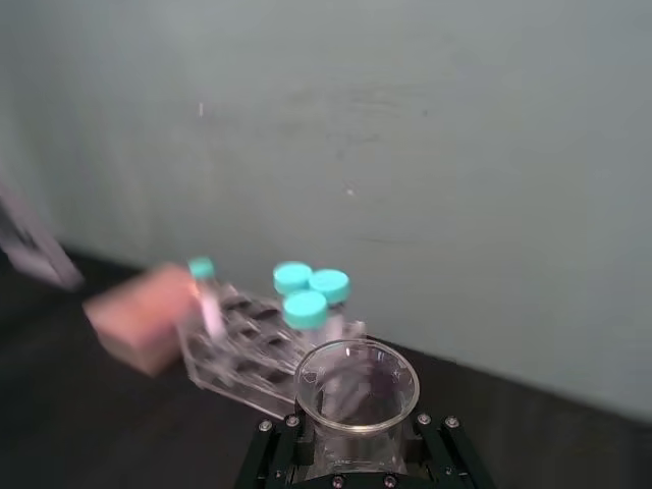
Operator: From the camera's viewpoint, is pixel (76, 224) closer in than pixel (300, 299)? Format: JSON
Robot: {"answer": false}
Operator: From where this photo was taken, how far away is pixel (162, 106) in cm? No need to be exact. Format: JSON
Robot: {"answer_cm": 84}
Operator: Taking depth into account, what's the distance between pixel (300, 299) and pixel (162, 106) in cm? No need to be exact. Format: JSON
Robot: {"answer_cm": 70}
